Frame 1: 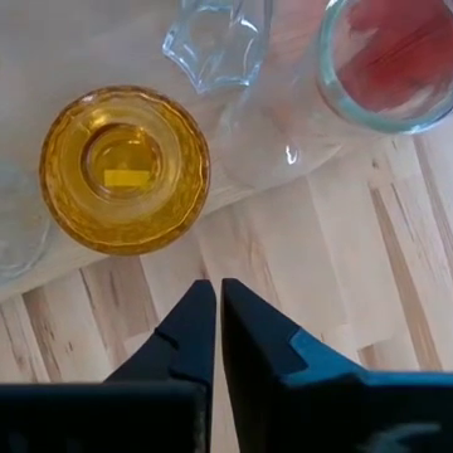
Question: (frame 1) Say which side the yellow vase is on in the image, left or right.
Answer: left

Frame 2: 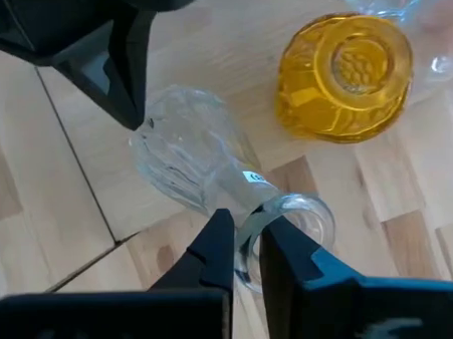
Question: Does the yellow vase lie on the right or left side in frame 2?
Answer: right

